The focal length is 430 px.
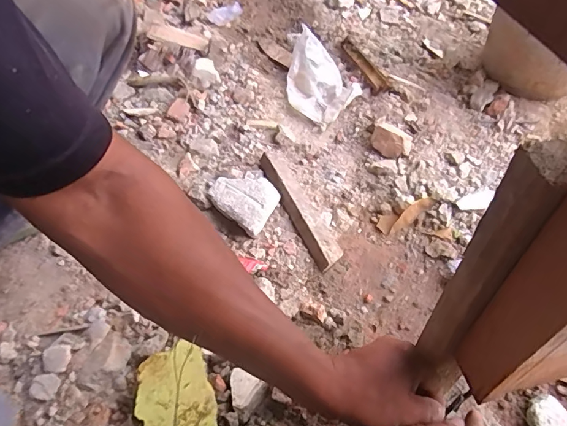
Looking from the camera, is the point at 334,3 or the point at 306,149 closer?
the point at 306,149

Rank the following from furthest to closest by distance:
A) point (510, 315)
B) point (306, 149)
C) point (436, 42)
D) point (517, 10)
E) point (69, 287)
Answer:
point (436, 42), point (306, 149), point (69, 287), point (510, 315), point (517, 10)

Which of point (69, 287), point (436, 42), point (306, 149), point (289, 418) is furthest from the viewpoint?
point (436, 42)

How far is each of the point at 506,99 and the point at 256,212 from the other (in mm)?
485

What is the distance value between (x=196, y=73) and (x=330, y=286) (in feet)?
1.560

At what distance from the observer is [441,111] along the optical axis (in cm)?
73.7

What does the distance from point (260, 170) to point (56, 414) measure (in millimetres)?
409

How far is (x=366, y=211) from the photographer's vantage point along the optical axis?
641 mm

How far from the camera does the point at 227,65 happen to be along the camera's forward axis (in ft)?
2.746

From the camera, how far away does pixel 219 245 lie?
1.127 ft

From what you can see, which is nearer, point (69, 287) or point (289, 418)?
point (289, 418)

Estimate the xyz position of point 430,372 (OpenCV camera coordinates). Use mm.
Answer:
(128, 138, 372)

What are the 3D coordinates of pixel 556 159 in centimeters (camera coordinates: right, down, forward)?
(13.6, -2.6, 21.0)

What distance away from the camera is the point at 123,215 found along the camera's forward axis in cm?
30.4

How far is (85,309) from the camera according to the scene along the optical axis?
0.553 metres

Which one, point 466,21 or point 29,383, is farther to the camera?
point 466,21

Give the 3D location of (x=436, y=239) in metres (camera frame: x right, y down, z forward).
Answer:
(0.217, 0.038, 0.606)

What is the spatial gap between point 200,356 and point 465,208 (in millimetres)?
414

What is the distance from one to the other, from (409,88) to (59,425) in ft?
2.324

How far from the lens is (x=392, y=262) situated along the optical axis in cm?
59.0

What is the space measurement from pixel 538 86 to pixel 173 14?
0.725m

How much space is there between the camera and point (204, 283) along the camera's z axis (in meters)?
0.319

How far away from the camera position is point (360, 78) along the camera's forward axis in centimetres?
80.5
